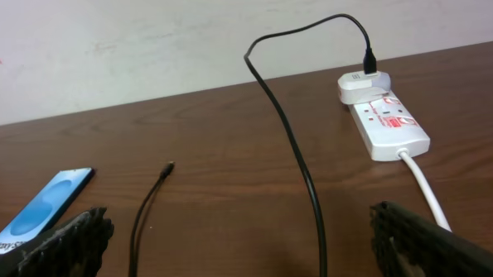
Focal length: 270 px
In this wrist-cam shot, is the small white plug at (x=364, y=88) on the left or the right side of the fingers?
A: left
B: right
B
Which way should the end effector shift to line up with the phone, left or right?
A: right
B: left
B
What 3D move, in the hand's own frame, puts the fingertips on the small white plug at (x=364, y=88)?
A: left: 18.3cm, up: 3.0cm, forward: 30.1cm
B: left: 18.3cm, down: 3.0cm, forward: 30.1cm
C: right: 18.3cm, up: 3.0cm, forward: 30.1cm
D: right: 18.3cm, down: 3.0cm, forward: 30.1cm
D
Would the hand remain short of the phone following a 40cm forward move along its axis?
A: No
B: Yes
A
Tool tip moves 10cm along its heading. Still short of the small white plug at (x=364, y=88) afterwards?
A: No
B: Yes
B
